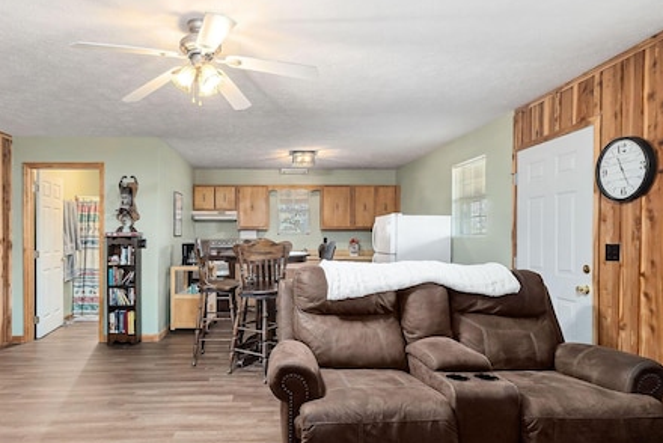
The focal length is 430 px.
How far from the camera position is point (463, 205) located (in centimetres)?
524

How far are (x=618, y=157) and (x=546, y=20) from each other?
104 centimetres

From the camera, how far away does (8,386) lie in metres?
3.18

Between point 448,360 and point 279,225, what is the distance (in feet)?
17.3

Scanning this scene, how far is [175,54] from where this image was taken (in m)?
2.13

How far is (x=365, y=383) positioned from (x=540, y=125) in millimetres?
2693

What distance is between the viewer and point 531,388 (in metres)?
2.25

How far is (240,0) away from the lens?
2060mm

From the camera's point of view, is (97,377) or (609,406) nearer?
(609,406)

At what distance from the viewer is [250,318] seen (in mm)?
5573

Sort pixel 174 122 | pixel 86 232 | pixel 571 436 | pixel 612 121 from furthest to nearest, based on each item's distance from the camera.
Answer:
pixel 86 232
pixel 174 122
pixel 612 121
pixel 571 436

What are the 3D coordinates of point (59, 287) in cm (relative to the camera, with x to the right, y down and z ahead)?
(-364, 88, 534)

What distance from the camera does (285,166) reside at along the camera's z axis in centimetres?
694

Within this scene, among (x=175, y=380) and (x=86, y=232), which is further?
(x=86, y=232)

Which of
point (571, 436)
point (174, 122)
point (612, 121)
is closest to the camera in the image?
point (571, 436)

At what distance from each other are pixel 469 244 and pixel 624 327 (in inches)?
85.4

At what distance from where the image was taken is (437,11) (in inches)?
90.2

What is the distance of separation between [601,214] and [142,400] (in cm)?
344

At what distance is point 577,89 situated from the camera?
3364 millimetres

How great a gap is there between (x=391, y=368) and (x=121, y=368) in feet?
8.51

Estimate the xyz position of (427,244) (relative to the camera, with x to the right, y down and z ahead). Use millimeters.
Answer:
(1086, 280, 5281)

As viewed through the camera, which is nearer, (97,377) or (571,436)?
(571,436)

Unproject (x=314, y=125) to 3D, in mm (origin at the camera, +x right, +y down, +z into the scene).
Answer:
(-208, -986, 4497)
